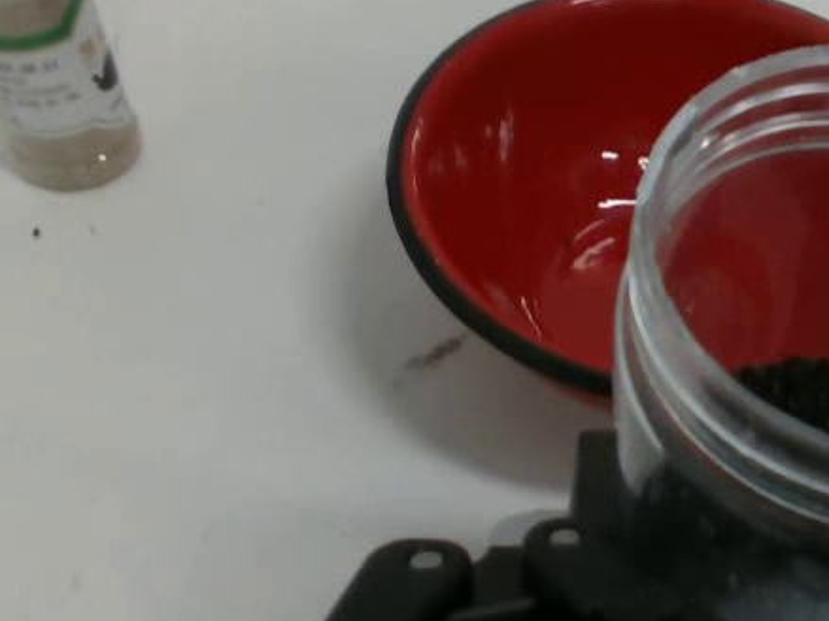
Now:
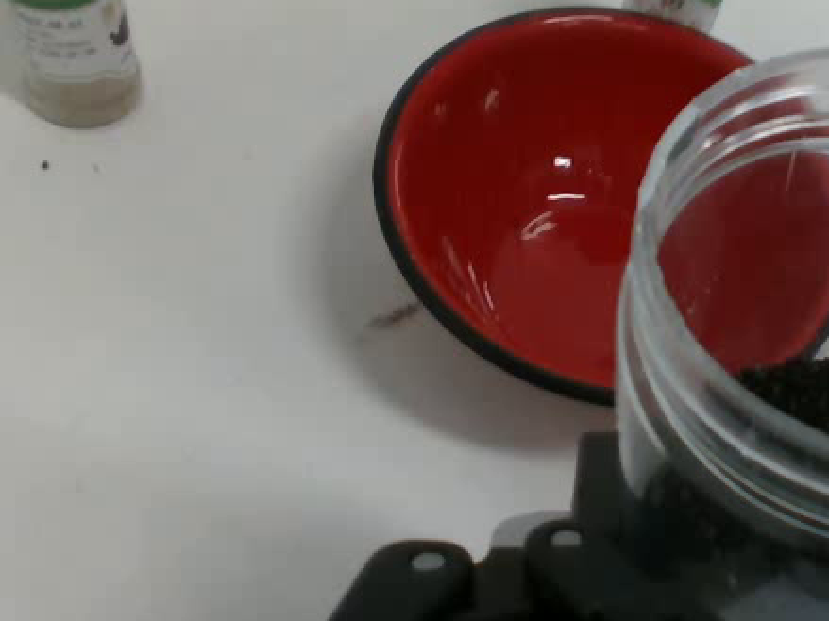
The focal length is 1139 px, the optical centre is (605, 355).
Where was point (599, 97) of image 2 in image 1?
[643, 85]
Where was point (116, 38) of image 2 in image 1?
[101, 82]
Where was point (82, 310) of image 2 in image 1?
[78, 381]
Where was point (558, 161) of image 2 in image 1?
[604, 157]
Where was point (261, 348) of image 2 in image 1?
[283, 403]
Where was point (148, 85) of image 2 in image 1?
[146, 142]
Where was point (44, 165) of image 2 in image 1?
[35, 232]
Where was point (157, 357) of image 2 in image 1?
[164, 425]
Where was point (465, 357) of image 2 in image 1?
[519, 391]
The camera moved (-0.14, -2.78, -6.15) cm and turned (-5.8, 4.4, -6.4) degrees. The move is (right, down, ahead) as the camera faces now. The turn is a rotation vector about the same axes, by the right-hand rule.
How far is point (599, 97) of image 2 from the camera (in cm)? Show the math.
Match in image 1: (643, 85)
Lens distortion: small
Without the rotation = (643, 85) rotated by (5.8, -4.4, 6.4) degrees = (593, -39)
Shift in y = -39 − 97 = -136 px
Pixels from centre = -39 − 355 = -394 px
Depth = (focal length × move down − pixels from centre × move ahead) ÷ shift = (1139 × (-2.78) − (-394) × (-6.15)) ÷ (-136) = (-3166.42 − 2423.1) ÷ (-136) = -5589.52 ÷ (-136) = 41.1 cm
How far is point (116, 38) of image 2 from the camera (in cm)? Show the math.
Match in image 1: (101, 82)
Lens distortion: small
Without the rotation = (101, 82) rotated by (5.8, -4.4, 6.4) degrees = (17, -121)
Shift in y = -121 − 38 = -159 px
Pixels from centre = -121 − 355 = -476 px
Depth = (focal length × move down − pixels from centre × move ahead) ÷ shift = (1139 × (-2.78) − (-476) × (-6.15)) ÷ (-159) = (-3166.42 − 2927.4) ÷ (-159) = -6093.82 ÷ (-159) = 38.3 cm
